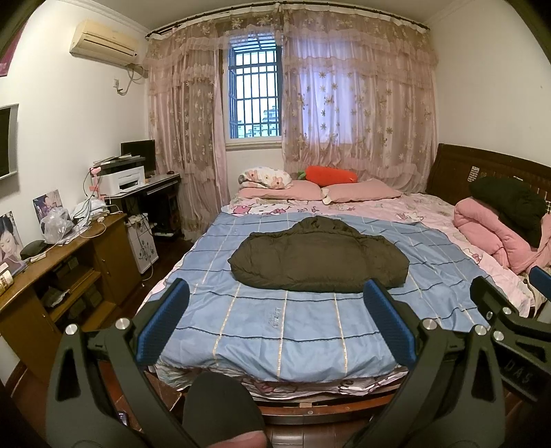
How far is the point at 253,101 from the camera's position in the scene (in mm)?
1893

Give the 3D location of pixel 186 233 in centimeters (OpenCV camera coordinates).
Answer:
(-96.6, 15.9, 217.3)

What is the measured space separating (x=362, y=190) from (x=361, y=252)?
1075 millimetres

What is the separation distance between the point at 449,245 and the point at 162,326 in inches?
47.58

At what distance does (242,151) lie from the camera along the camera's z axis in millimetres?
1978

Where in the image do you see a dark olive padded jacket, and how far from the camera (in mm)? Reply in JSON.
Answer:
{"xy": [319, 260], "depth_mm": 697}

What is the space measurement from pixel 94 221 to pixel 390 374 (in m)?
1.68

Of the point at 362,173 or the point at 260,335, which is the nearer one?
the point at 260,335

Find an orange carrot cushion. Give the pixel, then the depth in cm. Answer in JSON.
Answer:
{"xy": [327, 174], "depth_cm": 185.0}

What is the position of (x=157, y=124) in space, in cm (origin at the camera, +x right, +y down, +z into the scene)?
(-126.1, -100.4, 185.7)

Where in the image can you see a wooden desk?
(69, 262)

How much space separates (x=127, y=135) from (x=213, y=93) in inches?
37.61

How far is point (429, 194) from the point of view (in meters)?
1.83

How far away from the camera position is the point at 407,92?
5.082 feet

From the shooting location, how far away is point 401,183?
186.2cm

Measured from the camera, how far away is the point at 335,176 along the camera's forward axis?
1840mm

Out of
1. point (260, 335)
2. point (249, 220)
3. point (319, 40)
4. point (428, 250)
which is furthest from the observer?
point (319, 40)

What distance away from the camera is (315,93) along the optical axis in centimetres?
167.4

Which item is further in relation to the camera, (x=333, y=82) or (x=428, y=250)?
(x=333, y=82)

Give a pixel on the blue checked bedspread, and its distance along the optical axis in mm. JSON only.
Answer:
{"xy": [276, 321], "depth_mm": 527}

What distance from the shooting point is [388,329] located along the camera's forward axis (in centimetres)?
8.2
